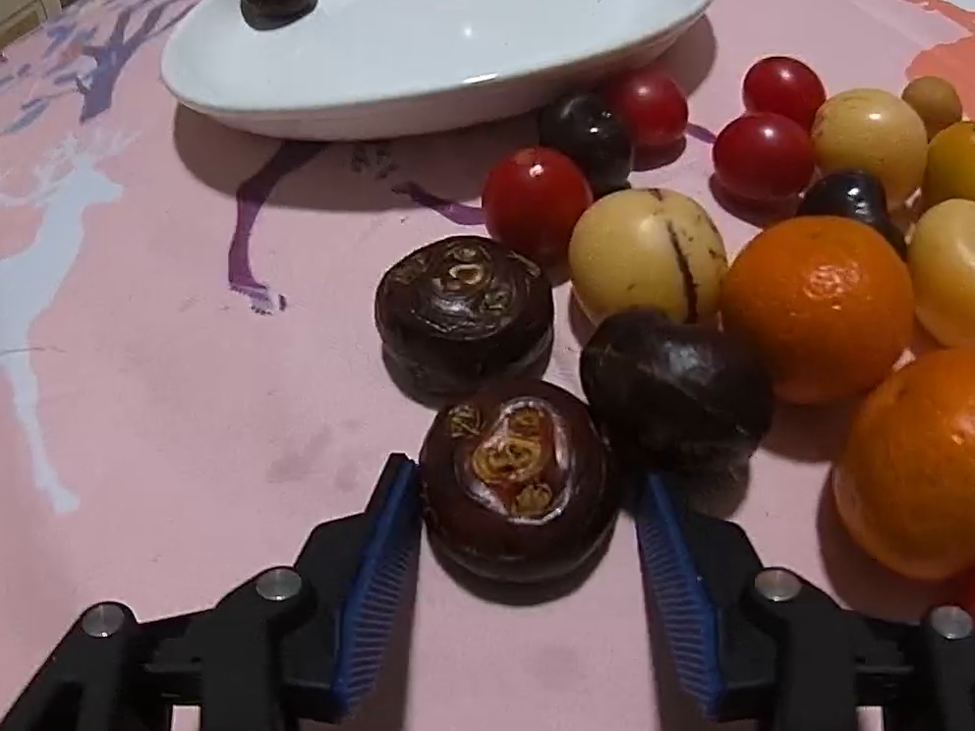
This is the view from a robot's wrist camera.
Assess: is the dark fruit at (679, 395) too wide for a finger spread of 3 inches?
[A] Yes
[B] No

B

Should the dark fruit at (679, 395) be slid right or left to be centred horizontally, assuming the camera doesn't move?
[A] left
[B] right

A

